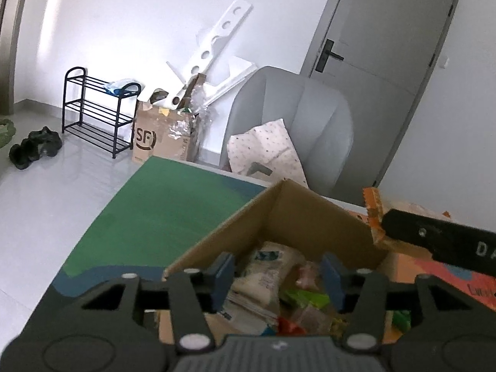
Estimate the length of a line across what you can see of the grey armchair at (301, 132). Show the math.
Actual size ≈ 45.7 cm
Edges: (230, 112), (351, 146)
Apparent size = √((351 − 230)² + (146 − 112)²) = 126 px
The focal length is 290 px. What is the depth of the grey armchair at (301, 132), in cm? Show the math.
Depth = focal length × actual size / apparent size = 290 × 45.7 / 126 = 105.2 cm
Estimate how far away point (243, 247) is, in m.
0.30
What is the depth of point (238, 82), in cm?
167.8
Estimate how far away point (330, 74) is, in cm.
177.1
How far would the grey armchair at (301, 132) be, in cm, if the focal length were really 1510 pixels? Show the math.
Depth = focal length × actual size / apparent size = 1510 × 45.7 / 126 = 547.7 cm
